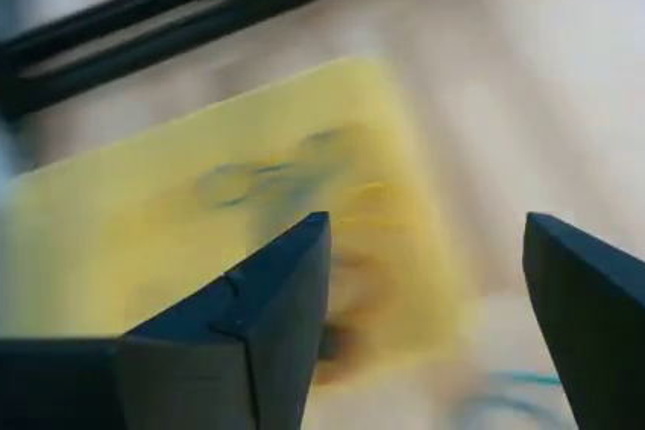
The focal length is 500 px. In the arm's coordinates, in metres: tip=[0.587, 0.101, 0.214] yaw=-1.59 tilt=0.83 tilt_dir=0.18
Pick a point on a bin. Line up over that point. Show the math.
Bin: at (147, 225)
Where the gripper would land: (482, 339)
Offset right in the image ~ -0.240 m
Offset up in the image ~ 0.082 m
Image right, in the arm's axes = (cos(yaw), sin(yaw)) = (cos(-1.59), sin(-1.59)) = (-0.019, -1.000)
Image up, in the arm's axes = (-sin(yaw), cos(yaw)) = (1.000, -0.019)
Move = offset right * image right + offset up * image up = -0.240 * (-0.019, -1.000) + 0.082 * (1.000, -0.019) = (0.087, 0.238) m
Target = tip + move = (0.587, 0.101) + (0.087, 0.238) = (0.674, 0.339) m
Length of the move = sqrt(0.087**2 + 0.238**2) = 0.253 m
Lined up before the move (within 0.02 m)? 0.253 >= 0.02, so no
